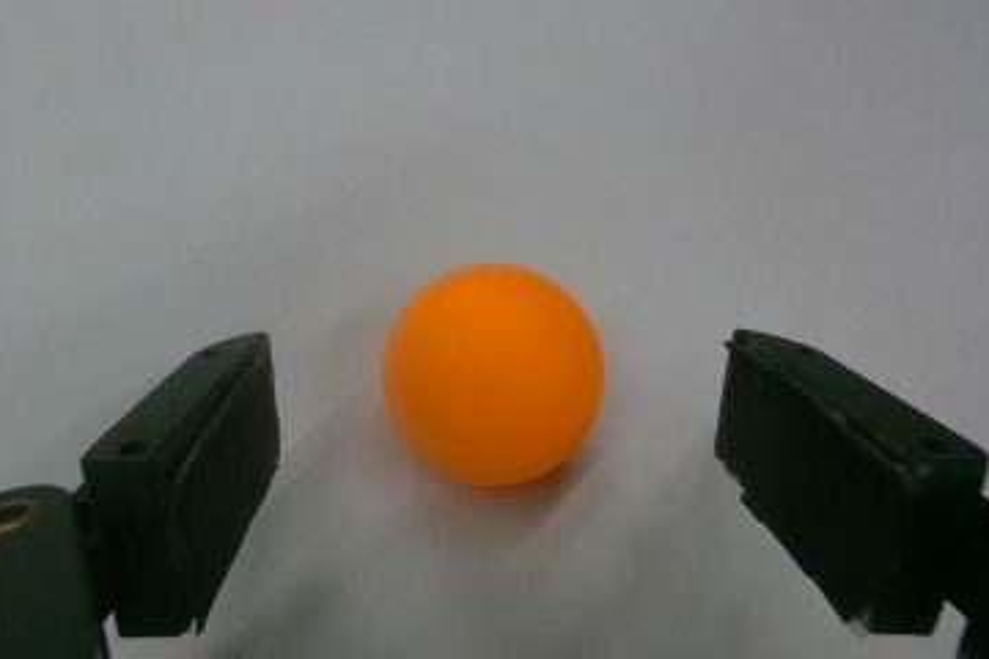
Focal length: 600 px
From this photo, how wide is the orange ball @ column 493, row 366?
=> 3.7 centimeters
